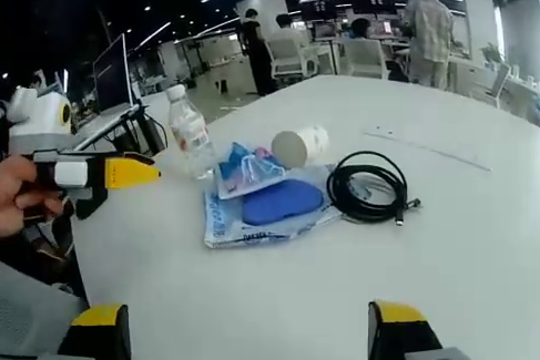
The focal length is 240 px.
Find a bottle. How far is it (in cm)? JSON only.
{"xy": [189, 124], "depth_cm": 35.8}
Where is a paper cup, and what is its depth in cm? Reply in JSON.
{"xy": [296, 148], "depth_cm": 34.1}
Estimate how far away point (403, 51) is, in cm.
174.1
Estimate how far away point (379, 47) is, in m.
1.595
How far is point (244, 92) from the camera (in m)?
4.203
